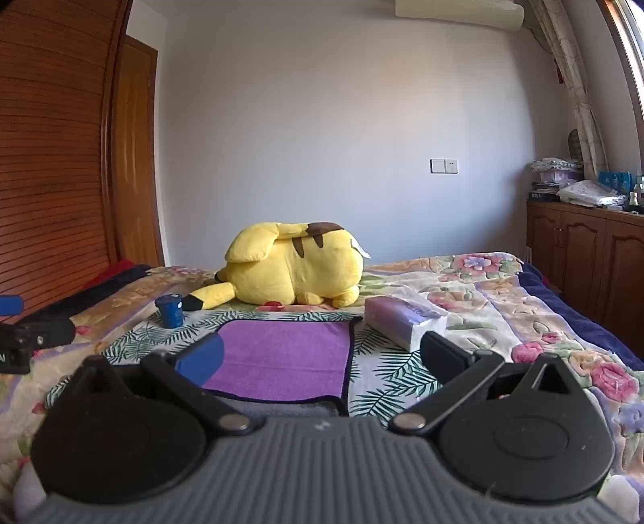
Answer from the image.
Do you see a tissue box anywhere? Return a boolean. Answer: true
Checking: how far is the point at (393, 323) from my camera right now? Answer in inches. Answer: That's 19.8 inches.
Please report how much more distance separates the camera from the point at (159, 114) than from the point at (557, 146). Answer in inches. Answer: That's about 12.3 inches.
